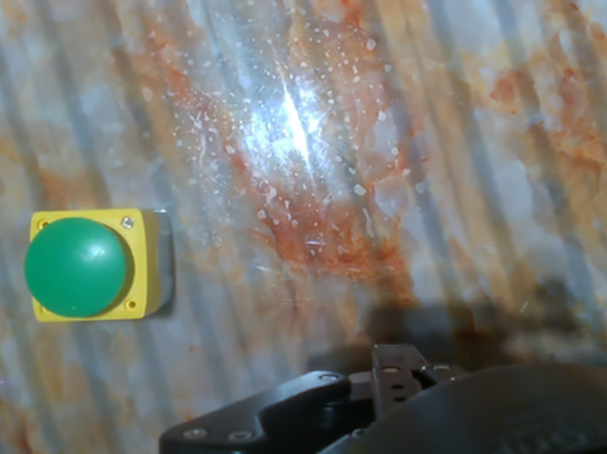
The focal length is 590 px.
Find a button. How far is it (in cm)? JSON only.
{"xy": [74, 260], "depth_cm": 35.0}
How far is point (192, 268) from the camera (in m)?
0.44
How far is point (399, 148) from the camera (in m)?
0.43
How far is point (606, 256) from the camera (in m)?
0.42
